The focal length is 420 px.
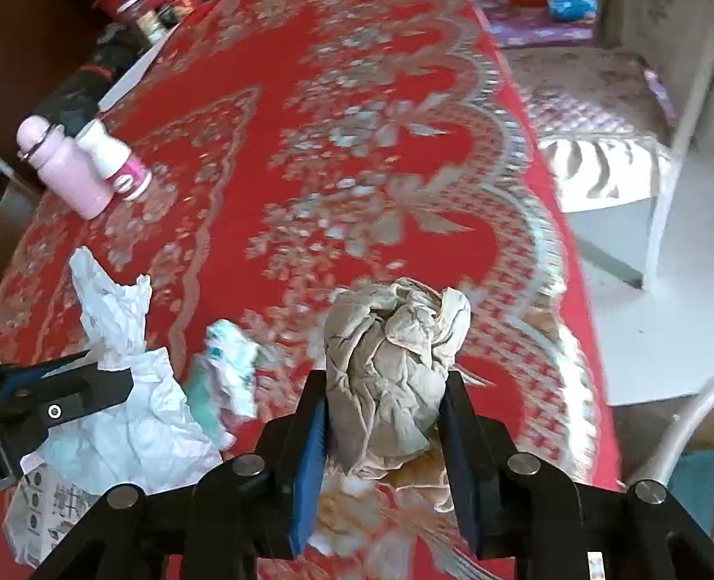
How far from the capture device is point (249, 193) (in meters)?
0.369

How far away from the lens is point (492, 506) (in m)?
0.068

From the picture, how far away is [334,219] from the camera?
12.25 inches

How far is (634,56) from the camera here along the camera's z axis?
67.6cm

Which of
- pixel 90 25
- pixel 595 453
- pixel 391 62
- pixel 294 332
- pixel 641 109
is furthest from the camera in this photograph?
pixel 90 25

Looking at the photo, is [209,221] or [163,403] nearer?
[163,403]

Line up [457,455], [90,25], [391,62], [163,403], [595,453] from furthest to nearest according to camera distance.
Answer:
[90,25] → [391,62] → [595,453] → [163,403] → [457,455]

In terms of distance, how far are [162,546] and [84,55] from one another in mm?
1743

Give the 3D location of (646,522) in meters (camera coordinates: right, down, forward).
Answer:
(0.050, 0.041, 0.053)

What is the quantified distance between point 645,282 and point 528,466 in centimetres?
104.8

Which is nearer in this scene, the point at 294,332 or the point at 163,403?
the point at 163,403

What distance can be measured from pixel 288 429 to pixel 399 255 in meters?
0.193

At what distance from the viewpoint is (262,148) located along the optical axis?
0.402m

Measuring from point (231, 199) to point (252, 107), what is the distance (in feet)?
0.530

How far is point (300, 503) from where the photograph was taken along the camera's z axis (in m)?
0.073

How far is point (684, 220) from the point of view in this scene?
0.920 meters

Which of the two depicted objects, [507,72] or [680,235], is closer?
[507,72]

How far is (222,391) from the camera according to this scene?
0.233 metres

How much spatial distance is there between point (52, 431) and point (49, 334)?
34.6cm

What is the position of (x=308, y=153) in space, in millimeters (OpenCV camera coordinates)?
(-44, -123, 368)

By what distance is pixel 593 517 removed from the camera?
6.2 cm

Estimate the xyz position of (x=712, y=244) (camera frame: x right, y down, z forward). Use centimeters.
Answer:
(97.5, -11.7, 85.5)

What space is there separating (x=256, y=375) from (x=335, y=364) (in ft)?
0.580
